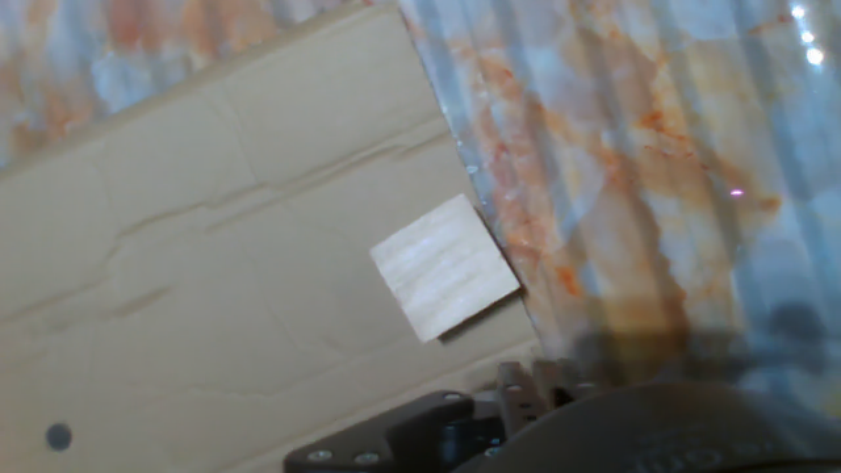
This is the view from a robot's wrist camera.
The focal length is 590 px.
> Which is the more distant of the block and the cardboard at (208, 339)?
cardboard
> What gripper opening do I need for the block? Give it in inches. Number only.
2
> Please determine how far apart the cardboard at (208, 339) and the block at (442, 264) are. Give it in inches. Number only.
7
